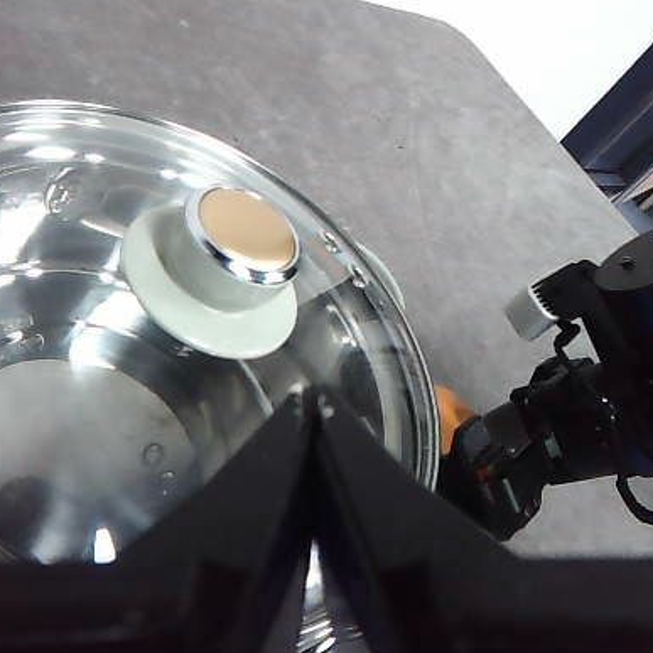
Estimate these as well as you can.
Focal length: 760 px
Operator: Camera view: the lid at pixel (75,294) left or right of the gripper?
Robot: To bring the tool in line with the lid at pixel (75,294), nudge it left.
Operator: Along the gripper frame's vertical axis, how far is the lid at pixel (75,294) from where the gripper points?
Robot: For the arm to point straight at the lid at pixel (75,294), its up/down shift in the gripper's own frame is 2.8 inches down.
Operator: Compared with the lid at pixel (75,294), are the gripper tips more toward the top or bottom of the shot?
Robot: The gripper tips are closer to the bottom edge than the lid at pixel (75,294).
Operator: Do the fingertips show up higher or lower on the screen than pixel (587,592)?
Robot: In the picture, the fingertips appear higher than pixel (587,592).
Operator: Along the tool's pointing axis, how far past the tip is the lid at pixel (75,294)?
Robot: The forward distance from the fingertips along the gripper's axis to the lid at pixel (75,294) is 8.5 inches.
